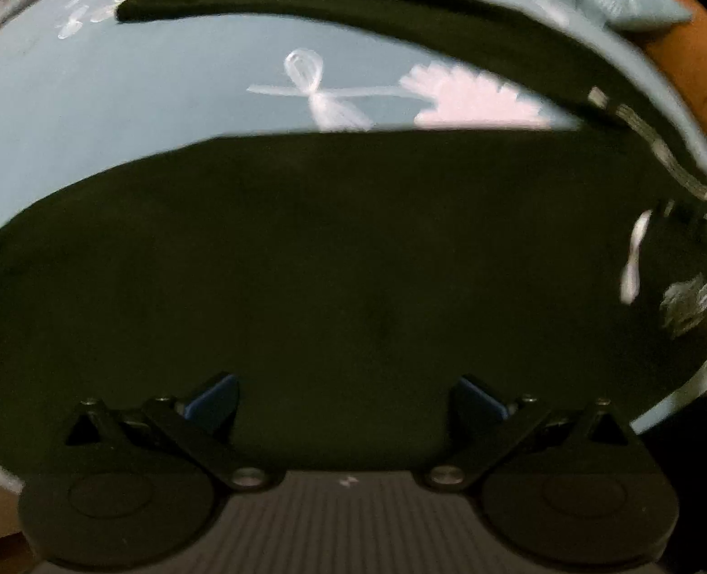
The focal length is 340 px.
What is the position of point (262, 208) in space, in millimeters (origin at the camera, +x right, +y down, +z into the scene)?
(-46, -40, 166)

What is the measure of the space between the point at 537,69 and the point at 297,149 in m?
0.292

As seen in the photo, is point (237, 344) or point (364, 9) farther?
point (364, 9)

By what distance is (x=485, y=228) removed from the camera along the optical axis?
178 millimetres

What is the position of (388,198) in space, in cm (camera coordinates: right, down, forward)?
(1.9, -4.6, 17.3)

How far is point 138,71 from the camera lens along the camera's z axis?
0.632 ft

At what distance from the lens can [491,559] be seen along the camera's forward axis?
39mm

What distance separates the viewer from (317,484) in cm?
6.1

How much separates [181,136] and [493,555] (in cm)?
23.2

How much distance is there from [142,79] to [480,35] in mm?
328

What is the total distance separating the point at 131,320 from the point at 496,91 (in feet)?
1.026

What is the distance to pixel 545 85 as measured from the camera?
0.257m

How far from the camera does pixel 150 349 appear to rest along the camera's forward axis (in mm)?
135

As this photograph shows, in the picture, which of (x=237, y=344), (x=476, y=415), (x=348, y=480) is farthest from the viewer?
(x=237, y=344)

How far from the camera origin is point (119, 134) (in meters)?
0.170

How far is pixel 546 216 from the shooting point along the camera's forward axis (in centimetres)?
18.8

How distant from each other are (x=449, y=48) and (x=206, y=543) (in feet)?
1.150

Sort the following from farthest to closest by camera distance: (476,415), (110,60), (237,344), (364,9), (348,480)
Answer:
(364,9)
(110,60)
(237,344)
(476,415)
(348,480)

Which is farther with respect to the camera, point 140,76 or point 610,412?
point 140,76

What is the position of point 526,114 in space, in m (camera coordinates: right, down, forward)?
(0.147, -0.147, 0.233)

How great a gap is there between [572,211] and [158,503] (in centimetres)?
25.8

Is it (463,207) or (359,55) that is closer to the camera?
(463,207)

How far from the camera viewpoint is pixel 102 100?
17.9 cm
